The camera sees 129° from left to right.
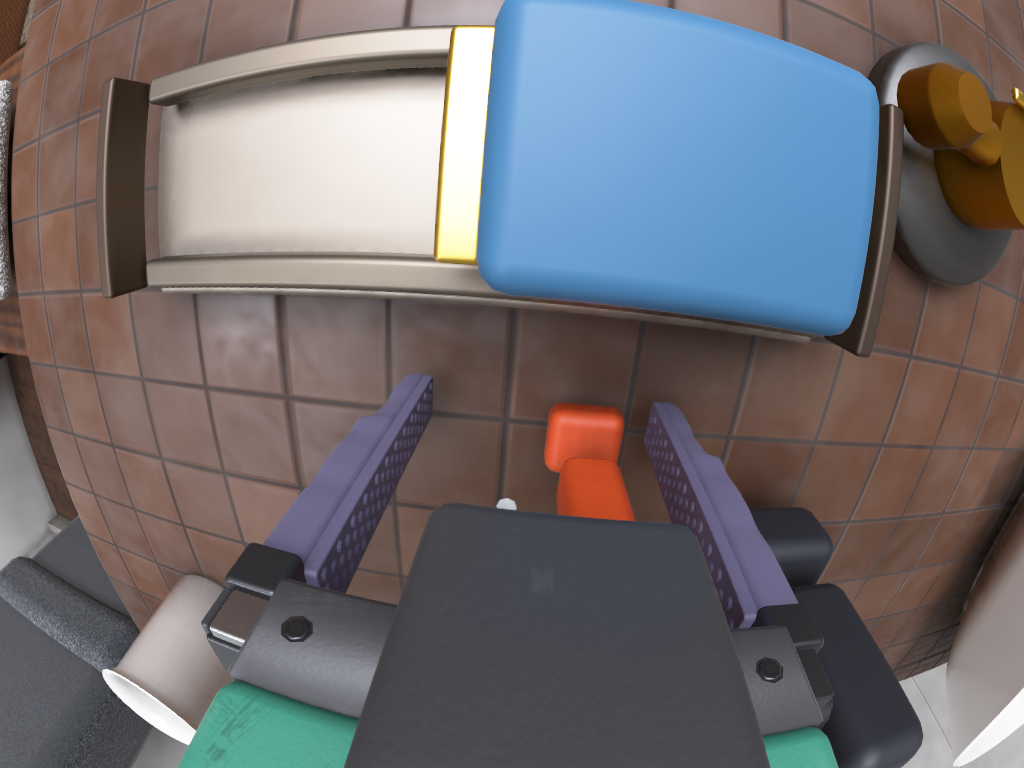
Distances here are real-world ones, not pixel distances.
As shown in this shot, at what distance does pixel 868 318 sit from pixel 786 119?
8.4cm

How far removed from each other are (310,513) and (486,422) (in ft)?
0.353

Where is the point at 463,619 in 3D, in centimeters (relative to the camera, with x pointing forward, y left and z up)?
(3.5, 0.4, -2.0)

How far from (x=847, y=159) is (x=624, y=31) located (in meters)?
0.057

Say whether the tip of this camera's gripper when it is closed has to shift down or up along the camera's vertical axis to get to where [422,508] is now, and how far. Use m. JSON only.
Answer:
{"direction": "down", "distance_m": 0.050}

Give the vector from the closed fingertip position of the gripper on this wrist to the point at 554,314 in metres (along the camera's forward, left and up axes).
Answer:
(0.004, -0.005, 0.036)

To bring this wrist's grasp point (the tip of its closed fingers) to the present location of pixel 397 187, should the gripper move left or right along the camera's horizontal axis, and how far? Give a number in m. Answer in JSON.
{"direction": "left", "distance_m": 0.050}

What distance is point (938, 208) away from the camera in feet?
0.405

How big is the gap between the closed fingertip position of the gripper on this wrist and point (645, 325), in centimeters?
5.2

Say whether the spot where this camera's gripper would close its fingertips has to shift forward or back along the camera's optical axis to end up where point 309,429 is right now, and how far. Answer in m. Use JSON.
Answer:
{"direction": "forward", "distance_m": 0.028}

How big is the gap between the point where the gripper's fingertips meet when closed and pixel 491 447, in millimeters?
37

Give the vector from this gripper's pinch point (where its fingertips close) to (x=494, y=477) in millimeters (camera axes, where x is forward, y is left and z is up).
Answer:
(32, 18, -32)

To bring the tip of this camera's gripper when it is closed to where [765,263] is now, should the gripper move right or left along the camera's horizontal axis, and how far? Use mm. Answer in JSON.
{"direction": "right", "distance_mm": 43}

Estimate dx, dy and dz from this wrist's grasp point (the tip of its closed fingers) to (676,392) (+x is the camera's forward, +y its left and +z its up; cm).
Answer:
(1.3, -5.8, 0.6)

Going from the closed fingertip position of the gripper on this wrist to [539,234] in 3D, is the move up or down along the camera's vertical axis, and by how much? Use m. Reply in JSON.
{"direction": "up", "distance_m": 0.038}

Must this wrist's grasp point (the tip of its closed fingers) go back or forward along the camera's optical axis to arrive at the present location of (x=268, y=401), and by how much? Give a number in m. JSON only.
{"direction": "forward", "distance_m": 0.024}

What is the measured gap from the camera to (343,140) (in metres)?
0.137

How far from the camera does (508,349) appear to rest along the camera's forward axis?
17.8 centimetres

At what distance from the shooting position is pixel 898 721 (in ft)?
0.242

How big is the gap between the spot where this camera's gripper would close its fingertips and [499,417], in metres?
0.027
